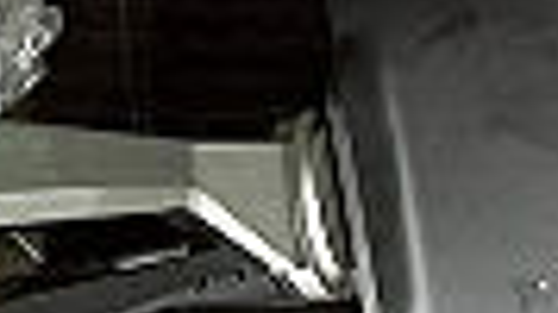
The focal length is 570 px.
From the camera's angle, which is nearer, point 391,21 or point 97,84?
point 391,21

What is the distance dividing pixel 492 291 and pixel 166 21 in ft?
1.086

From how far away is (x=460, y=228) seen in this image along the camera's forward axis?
38.0 centimetres

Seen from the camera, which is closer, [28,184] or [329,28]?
[28,184]

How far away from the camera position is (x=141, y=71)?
48.9cm

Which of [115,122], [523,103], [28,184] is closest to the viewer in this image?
[28,184]

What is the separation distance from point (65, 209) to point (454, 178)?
26.7cm

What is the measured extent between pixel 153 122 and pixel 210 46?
0.082 meters

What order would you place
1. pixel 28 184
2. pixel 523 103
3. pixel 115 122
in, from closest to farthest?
1. pixel 28 184
2. pixel 523 103
3. pixel 115 122

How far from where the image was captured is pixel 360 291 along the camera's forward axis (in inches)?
14.97

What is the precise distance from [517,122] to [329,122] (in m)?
0.123

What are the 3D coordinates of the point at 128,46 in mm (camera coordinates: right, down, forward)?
(-131, -96, 489)

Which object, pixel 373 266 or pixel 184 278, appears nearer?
pixel 184 278

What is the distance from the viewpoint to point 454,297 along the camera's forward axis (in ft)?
1.249

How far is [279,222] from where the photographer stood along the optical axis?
0.323 meters

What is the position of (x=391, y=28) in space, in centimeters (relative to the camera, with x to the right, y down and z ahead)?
(8.0, -9.1, 39.8)

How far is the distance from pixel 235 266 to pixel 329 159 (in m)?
0.106

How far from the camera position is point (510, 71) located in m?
0.374

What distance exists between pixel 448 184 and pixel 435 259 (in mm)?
52

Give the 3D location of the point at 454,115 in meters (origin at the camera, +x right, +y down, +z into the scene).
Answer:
(0.119, -0.028, 0.383)

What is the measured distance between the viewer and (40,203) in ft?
0.611

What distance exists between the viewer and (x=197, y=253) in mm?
295

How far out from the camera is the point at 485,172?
0.376m
